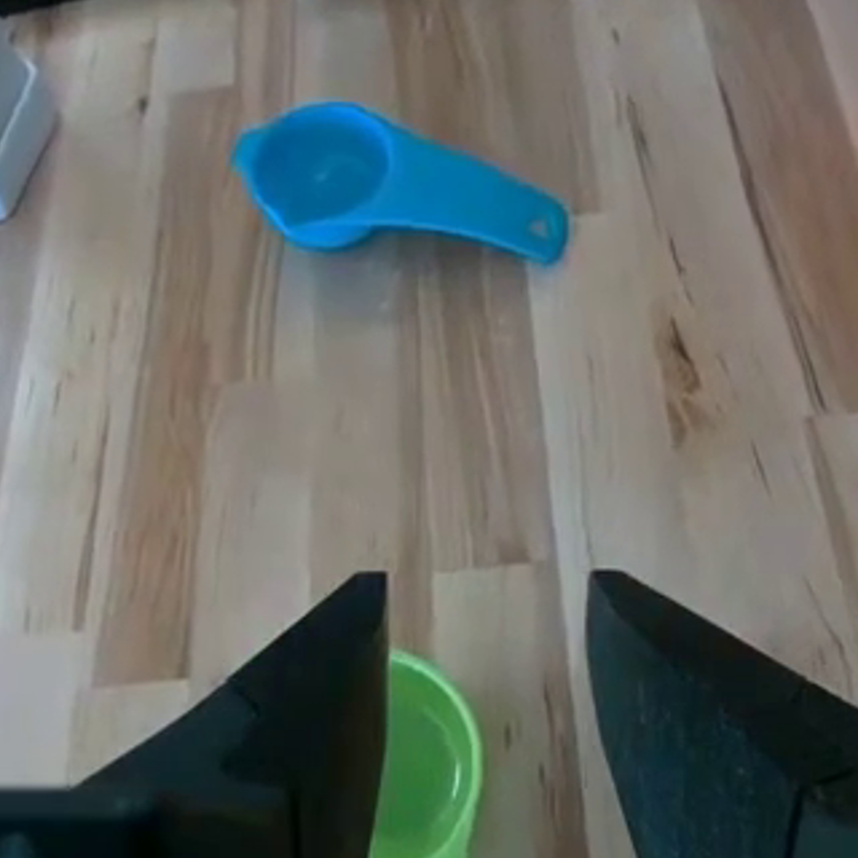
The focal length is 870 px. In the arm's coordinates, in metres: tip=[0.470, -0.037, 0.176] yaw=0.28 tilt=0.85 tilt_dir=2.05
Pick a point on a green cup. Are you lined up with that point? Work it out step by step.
Green cup: pixel (433, 749)
Going straight down, the gripper lands at: (585, 788)
Gap right in the picture ~ -0.046 m
Gap up in the picture ~ 0.012 m
Picture right, in the arm's axes = (cos(yaw), sin(yaw)) = (cos(0.28), sin(0.28)) = (0.961, 0.276)
Picture up, in the arm's axes = (-sin(yaw), cos(yaw)) = (-0.276, 0.961)
Move = gap right * picture right + gap up * picture up = -0.046 * (0.961, 0.276) + 0.012 * (-0.276, 0.961) = (-0.048, -0.001) m
Goal = tip + move = (0.470, -0.037) + (-0.048, -0.001) = (0.422, -0.038) m
Length of the move = sqrt((-0.048)**2 + (-0.001)**2) = 0.048 m
Lined up (within 0.02 m)? 0.048 >= 0.02, so no
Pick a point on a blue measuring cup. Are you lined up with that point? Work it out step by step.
Blue measuring cup: pixel (344, 175)
Going straight down, the gripper lands at: (585, 788)
Gap right in the picture ~ -0.074 m
Gap up in the picture ~ 0.238 m
Picture right, in the arm's axes = (cos(yaw), sin(yaw)) = (cos(0.28), sin(0.28)) = (0.961, 0.276)
Picture up, in the arm's axes = (-sin(yaw), cos(yaw)) = (-0.276, 0.961)
Move = gap right * picture right + gap up * picture up = -0.074 * (0.961, 0.276) + 0.238 * (-0.276, 0.961) = (-0.137, 0.208) m
Goal = tip + move = (0.470, -0.037) + (-0.137, 0.208) = (0.333, 0.171) m
Length of the move = sqrt((-0.137)**2 + 0.208**2) = 0.249 m
Lined up (within 0.02 m)? 0.249 >= 0.02, so no
